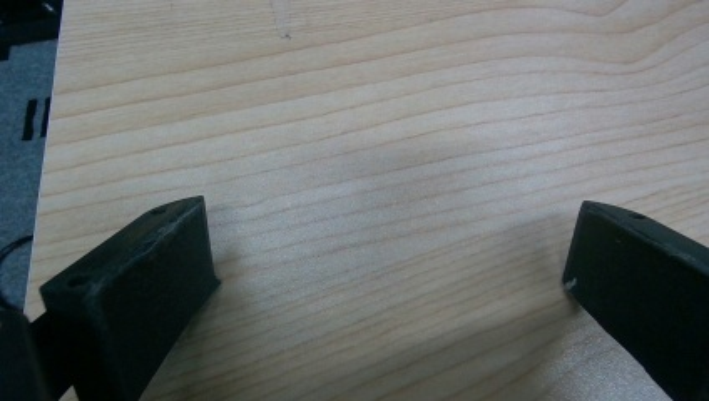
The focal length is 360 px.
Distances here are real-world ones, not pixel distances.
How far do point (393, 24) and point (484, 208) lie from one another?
0.311 ft

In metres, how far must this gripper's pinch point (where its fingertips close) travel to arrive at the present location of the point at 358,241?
0.02

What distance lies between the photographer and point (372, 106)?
0.482 ft

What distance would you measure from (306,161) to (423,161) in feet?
0.14

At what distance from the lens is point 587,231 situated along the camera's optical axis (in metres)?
0.09

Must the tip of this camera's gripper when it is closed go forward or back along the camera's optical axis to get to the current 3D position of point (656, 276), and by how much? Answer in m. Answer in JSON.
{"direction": "back", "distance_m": 0.042}

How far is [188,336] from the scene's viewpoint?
0.364 ft

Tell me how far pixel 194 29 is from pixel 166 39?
0.01 meters

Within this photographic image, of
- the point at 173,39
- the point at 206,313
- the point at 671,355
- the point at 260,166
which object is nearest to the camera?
the point at 671,355

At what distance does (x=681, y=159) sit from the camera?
145 millimetres

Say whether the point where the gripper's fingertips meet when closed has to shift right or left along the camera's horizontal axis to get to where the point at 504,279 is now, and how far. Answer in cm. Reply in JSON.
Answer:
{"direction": "right", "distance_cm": 4.1}

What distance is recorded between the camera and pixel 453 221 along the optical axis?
12.9 cm

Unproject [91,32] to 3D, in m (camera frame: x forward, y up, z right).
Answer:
(0.158, 0.074, -0.116)

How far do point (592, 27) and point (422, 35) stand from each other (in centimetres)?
8.4

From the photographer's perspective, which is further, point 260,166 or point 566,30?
point 566,30

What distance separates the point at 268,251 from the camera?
0.12 meters

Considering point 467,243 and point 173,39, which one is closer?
point 467,243

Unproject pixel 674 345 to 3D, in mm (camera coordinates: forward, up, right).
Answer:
(69, -28, 61)

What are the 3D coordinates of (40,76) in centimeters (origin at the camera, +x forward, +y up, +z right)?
(99.7, 34.6, -86.8)

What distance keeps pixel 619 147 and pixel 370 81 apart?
105mm

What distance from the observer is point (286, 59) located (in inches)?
6.11

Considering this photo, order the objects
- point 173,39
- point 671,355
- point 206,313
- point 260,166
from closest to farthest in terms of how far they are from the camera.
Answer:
point 671,355
point 206,313
point 260,166
point 173,39

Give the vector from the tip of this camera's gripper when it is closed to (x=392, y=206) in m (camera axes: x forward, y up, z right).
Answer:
(0.017, 0.005, 0.004)

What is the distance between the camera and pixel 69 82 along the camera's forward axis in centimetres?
14.7

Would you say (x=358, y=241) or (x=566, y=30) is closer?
(x=358, y=241)

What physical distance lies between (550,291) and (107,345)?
123mm

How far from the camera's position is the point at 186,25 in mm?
161
